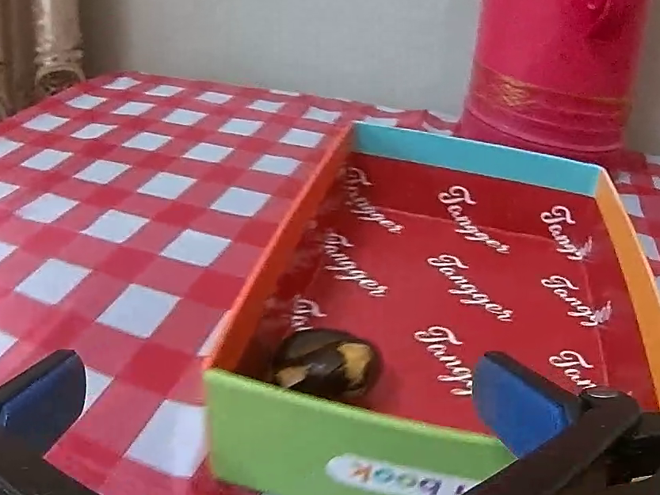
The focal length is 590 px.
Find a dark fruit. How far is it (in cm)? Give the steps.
Pixel: (331, 364)
Edge pixels: (275, 354), (380, 372)
Span in pixels = √((380 - 275)² + (372 - 354)²) = 107 px
True span ≈ 4.2 cm
Distance = focal length · true span / span in pixels = 590 · 4.2 / 107 = 23.2 cm
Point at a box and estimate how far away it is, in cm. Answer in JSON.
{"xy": [446, 250], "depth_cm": 34.4}
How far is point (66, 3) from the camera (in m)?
0.625
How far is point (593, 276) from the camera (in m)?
0.308
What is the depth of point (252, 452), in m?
0.184
